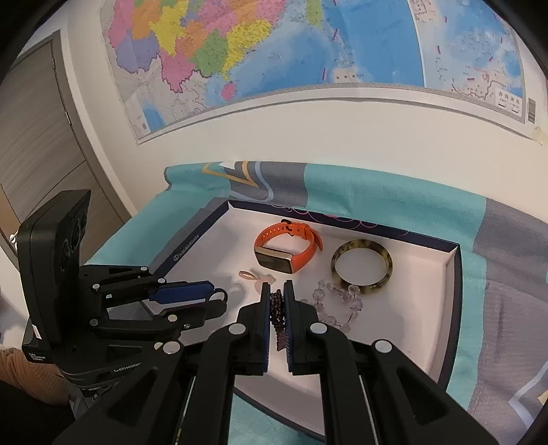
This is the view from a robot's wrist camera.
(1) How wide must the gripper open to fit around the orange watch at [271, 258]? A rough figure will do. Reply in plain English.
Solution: Edge to edge, the orange watch at [271, 258] spans 67mm.
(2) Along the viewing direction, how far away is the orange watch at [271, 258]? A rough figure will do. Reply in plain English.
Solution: The distance between the lens and the orange watch at [271, 258] is 206mm.
